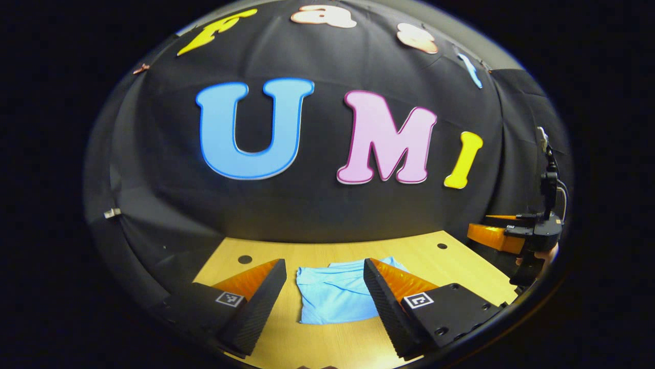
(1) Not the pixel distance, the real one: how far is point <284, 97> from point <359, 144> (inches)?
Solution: 9.6 inches.
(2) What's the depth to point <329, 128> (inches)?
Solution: 15.9 inches.
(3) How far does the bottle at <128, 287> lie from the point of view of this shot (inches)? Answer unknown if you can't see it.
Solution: unknown
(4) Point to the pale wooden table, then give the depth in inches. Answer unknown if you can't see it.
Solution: <456, 266>, 18.9 inches
